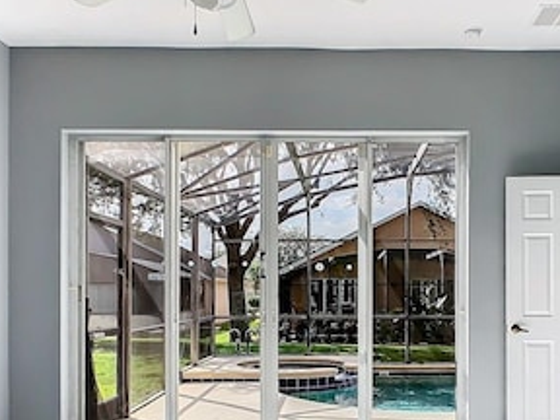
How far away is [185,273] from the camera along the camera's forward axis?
5.35 meters

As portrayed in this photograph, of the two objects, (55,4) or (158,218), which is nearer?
(55,4)

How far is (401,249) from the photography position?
522cm

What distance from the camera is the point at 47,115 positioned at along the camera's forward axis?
5.29m

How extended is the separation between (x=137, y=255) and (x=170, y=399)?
3.46ft

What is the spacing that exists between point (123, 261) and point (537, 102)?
309 cm

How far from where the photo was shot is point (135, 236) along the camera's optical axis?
5.48 meters

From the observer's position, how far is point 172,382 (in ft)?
17.2

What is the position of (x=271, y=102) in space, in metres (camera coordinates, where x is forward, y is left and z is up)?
(5.21, 0.05, 0.71)

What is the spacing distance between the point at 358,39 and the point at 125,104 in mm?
1613

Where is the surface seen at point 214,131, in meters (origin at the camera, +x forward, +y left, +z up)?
(5.24, 0.43, 0.52)

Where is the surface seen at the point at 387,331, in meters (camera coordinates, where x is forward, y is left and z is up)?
(5.16, -0.76, -0.86)

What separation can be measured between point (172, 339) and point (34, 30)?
7.09 ft

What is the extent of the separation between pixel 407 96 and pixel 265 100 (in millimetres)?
959

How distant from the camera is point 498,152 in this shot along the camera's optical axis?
507cm

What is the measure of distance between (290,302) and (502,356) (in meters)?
1.52

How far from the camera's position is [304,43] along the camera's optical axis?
5108 mm

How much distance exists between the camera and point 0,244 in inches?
201

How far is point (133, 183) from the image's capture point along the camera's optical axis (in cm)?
550
